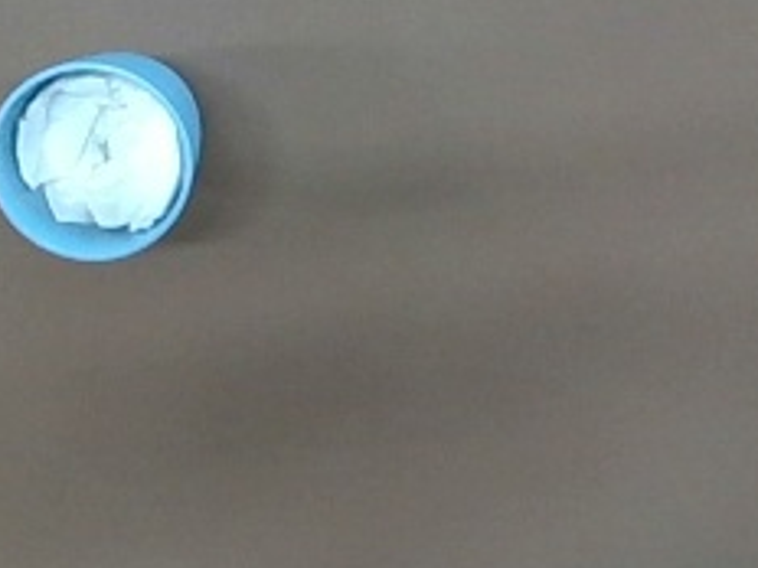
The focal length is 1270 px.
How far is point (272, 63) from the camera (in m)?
0.585
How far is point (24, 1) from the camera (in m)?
0.576
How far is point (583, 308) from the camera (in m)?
0.614
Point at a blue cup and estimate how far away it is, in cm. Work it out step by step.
Position in the image: (80, 243)
Edges: (94, 57), (94, 259)
Apparent size = 259 - 57 = 202 px
True size: about 8.0 cm
Depth = focal length * true size / apparent size = 1270 * 8.0 / 202 = 50.3 cm
